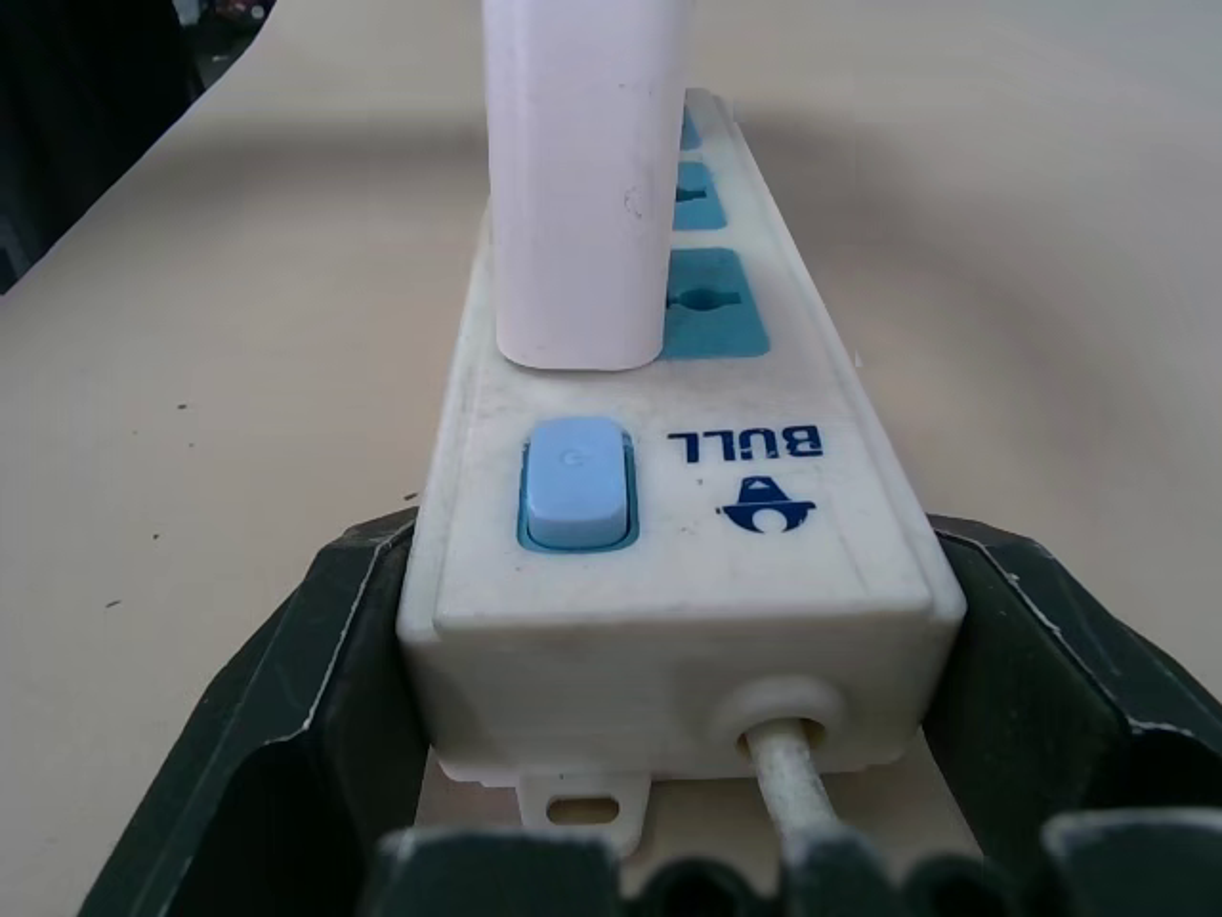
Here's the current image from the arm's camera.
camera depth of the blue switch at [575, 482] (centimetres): 8
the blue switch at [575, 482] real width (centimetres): 1
